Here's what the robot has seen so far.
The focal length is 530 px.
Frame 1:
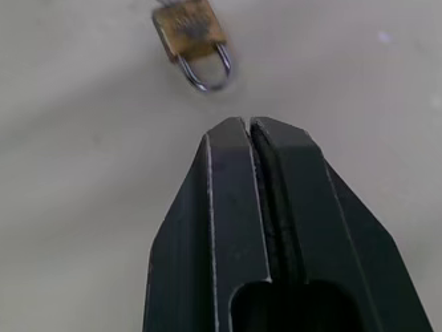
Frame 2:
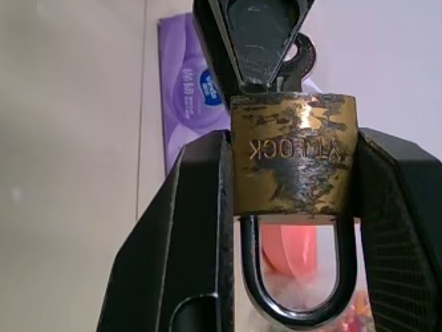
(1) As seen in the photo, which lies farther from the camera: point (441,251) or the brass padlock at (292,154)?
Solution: It's the brass padlock at (292,154).
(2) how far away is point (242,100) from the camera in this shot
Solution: It's about 10 centimeters away.
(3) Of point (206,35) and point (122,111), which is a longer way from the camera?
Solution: Point (122,111), by depth.
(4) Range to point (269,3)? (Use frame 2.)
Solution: The camera is 11 centimeters from point (269,3).
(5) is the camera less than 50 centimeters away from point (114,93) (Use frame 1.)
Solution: Yes.
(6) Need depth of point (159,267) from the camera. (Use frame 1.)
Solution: About 7 centimeters from the camera.
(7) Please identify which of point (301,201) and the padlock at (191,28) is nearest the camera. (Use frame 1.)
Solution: Point (301,201) is nearer the lens.
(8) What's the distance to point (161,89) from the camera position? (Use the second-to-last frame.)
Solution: Roughly 20 centimeters.
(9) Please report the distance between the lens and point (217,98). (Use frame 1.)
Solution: Estimated at 21 centimeters.
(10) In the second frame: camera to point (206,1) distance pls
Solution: About 11 centimeters.
